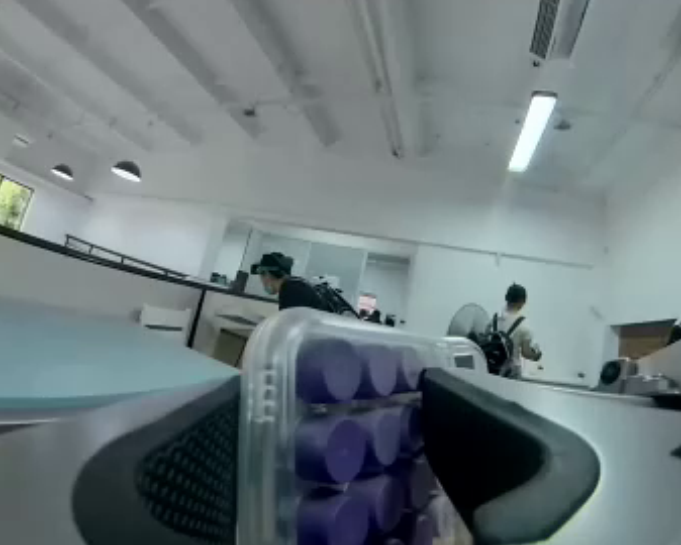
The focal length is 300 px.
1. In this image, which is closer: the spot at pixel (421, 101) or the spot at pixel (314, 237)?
the spot at pixel (421, 101)
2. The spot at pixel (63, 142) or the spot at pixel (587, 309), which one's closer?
That would be the spot at pixel (587, 309).
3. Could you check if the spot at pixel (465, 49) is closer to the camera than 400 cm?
yes
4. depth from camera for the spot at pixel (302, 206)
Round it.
454 cm, roughly.
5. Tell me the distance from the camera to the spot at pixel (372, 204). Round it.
The camera is 424 cm from the spot at pixel (372, 204).
